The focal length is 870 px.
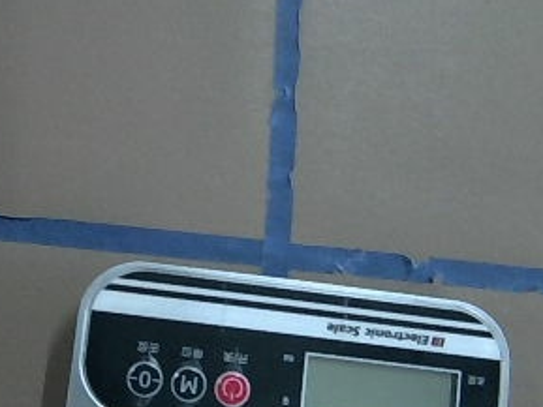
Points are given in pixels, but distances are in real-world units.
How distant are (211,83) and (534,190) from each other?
0.13m

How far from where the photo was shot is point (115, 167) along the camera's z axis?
0.31m

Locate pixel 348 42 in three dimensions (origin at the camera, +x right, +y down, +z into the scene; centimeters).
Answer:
(2.8, -6.0, 34.4)

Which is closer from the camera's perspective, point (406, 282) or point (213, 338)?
point (213, 338)

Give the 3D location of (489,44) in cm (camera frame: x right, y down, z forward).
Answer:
(8.2, -6.1, 35.7)

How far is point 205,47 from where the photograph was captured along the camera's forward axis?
0.33 m

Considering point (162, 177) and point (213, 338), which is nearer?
point (213, 338)

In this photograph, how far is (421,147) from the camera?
34.3 centimetres

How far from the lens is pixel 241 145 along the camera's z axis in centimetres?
32.5

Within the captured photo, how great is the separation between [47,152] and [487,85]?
0.17 m

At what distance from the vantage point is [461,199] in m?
0.34

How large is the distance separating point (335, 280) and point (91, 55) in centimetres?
12.1

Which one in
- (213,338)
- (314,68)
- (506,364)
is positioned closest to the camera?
(213,338)

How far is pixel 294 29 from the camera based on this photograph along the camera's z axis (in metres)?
0.34

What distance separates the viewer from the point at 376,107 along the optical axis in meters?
0.34

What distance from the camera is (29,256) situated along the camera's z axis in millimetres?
298

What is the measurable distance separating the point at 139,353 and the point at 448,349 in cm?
10.6

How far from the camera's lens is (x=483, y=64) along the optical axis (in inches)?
13.99

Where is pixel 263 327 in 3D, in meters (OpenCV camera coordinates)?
(-0.002, 0.042, 0.293)

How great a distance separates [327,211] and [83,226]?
0.09 metres

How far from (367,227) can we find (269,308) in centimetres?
5.7

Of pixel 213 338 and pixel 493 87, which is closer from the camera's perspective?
pixel 213 338

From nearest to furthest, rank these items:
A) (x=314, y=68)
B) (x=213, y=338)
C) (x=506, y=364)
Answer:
(x=213, y=338)
(x=506, y=364)
(x=314, y=68)
